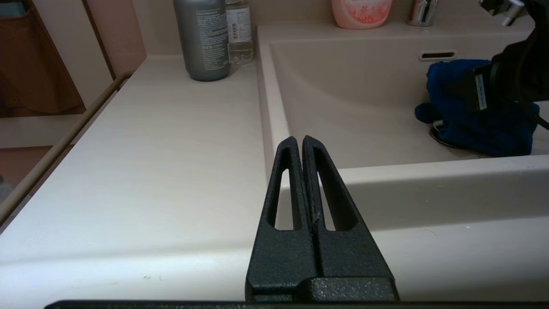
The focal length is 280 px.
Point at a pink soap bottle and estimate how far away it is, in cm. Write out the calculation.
Location: (361, 14)
Endpoints: (334, 14), (388, 14)
Size in pixels = 388 − 334 = 54 px
Physical size ≈ 10.2 cm
Distance = focal length × physical size / size in pixels = 280 × 10.2 / 54 = 52.9 cm
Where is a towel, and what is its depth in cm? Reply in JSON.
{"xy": [494, 131], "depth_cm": 37.3}
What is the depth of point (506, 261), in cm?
19.0
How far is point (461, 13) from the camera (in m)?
0.56
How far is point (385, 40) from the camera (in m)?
0.47
